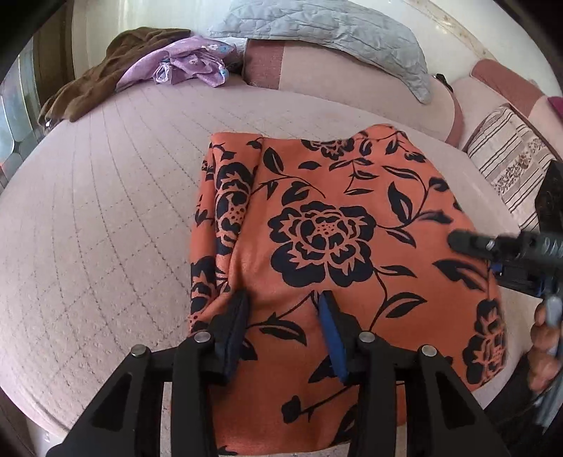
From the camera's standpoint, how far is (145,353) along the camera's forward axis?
6.3cm

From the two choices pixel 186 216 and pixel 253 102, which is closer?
pixel 186 216

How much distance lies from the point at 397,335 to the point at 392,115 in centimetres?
58.5

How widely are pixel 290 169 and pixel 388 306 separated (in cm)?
11.8

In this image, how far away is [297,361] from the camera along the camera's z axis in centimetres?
9.5

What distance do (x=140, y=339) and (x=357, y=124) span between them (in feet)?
1.565

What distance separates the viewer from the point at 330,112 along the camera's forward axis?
0.395 metres

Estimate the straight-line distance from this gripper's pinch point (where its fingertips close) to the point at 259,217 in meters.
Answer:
0.052

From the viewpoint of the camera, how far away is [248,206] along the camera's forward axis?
5.46 inches

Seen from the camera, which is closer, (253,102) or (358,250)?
(358,250)

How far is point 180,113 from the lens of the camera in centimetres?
31.2

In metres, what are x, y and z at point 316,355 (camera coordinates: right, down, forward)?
(0.018, 0.057, 0.097)

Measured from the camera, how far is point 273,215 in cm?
13.8

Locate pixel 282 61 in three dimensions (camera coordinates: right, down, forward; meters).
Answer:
(0.002, -0.426, 0.383)

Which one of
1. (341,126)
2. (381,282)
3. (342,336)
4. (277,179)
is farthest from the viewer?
(341,126)

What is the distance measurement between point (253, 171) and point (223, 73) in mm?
431

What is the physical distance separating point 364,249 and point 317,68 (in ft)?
1.634

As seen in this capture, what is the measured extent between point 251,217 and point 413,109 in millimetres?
607

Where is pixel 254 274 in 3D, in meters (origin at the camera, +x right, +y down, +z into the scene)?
(-0.014, 0.018, 0.118)

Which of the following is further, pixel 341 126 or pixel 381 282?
pixel 341 126

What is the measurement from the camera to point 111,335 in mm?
109

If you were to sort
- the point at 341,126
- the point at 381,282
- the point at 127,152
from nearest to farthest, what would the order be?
the point at 381,282
the point at 127,152
the point at 341,126

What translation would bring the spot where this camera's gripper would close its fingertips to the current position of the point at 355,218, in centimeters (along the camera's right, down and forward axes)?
(5.0, -5.0, 0.8)

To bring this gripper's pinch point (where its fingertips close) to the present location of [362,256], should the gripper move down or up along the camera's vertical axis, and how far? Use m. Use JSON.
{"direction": "up", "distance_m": 0.025}

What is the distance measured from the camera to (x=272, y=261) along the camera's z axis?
0.123m

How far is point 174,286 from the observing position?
14.1 centimetres

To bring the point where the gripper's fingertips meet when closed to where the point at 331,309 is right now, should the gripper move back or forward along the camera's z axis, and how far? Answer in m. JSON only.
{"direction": "back", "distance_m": 0.034}
